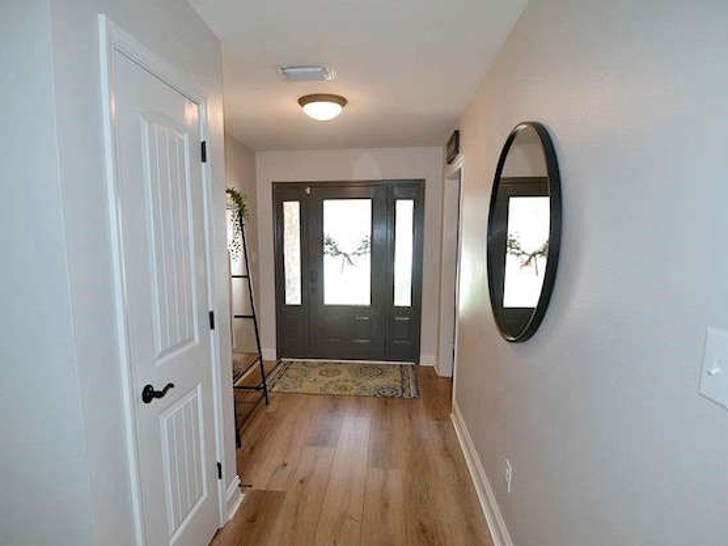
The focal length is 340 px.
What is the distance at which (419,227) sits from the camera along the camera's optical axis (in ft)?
12.9

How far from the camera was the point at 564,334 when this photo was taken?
112 cm

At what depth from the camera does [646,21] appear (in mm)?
755

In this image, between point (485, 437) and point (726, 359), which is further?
point (485, 437)

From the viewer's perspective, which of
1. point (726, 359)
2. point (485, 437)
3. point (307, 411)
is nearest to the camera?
point (726, 359)

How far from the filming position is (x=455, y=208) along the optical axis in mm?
3447

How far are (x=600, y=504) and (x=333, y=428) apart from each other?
2.12 metres

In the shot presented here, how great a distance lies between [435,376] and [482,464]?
5.83 ft

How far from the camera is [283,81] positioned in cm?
224

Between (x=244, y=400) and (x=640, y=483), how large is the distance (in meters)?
3.10

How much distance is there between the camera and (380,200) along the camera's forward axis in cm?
394

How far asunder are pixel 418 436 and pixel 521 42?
2566 millimetres

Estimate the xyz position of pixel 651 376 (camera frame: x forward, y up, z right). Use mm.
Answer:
(735, -224, 624)

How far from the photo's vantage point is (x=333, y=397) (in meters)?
3.31

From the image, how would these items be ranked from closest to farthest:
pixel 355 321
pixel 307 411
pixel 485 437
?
pixel 485 437 < pixel 307 411 < pixel 355 321

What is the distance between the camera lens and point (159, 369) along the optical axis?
1.32 metres

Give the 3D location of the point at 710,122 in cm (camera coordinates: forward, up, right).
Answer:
(59, 26, 61)

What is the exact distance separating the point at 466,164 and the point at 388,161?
1.42 meters

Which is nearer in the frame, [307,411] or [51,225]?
[51,225]

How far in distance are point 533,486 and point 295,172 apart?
3683 mm

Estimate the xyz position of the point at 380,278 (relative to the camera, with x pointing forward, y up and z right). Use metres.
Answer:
(4.05, -0.06, 0.20)

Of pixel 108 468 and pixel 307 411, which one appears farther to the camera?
pixel 307 411

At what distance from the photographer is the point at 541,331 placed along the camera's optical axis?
1296 millimetres
